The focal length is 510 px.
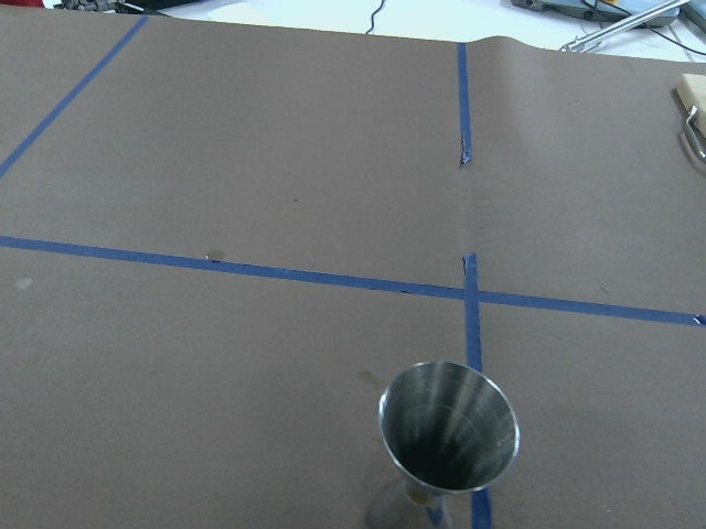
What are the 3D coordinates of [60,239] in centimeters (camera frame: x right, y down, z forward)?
(-22.5, -2.1, 39.3)

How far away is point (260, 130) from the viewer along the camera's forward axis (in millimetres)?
497

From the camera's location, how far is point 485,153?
47.9cm

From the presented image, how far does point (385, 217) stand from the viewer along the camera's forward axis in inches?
16.46

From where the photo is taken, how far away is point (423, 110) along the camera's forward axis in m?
0.53

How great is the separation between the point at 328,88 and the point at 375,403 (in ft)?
1.21

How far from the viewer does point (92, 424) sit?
29.5 centimetres

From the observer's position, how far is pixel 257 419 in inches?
11.76

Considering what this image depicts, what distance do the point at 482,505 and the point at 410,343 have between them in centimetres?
10.5

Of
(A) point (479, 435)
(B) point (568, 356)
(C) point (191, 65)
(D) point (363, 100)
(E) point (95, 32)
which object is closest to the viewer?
(A) point (479, 435)

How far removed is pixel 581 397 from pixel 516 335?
0.05 meters

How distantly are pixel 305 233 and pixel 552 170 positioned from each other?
0.770ft

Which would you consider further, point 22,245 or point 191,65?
point 191,65

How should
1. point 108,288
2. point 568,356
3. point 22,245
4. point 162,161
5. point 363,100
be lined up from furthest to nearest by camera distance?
point 363,100, point 162,161, point 22,245, point 108,288, point 568,356

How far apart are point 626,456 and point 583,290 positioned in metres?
0.12

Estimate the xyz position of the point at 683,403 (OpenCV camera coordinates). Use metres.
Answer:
(0.201, 0.083, 0.312)

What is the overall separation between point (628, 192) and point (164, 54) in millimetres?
514

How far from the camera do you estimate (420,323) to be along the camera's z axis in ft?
1.14

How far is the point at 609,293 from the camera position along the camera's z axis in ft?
1.21

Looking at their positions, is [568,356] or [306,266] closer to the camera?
[568,356]

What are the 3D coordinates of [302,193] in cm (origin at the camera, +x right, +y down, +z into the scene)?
(-4.3, -6.3, 43.6)

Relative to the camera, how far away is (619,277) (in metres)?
0.38

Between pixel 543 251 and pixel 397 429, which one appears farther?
pixel 543 251
